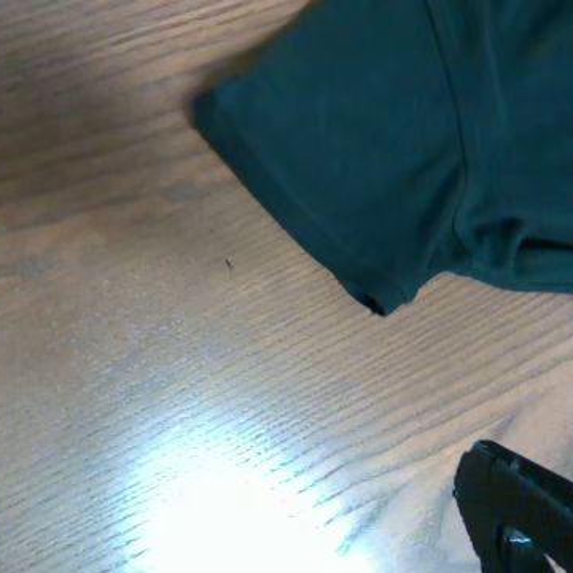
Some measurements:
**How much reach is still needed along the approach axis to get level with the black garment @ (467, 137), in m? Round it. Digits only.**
0.23

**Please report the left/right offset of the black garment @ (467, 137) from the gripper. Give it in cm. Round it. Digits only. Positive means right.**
14

